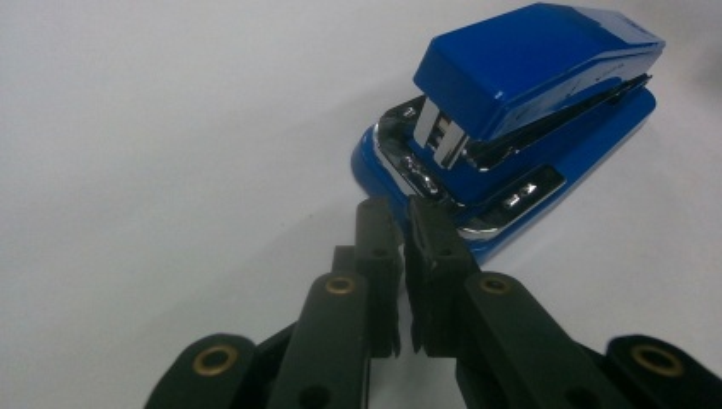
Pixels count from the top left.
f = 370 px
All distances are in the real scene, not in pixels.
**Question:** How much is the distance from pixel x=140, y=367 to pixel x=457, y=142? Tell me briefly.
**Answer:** distance from pixel x=140, y=367 to pixel x=457, y=142 is roughly 9.5 centimeters

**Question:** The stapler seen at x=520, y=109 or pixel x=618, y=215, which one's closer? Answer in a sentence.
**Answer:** In the depth comparison of pixel x=618, y=215 and the stapler seen at x=520, y=109, the closer one is the stapler seen at x=520, y=109.

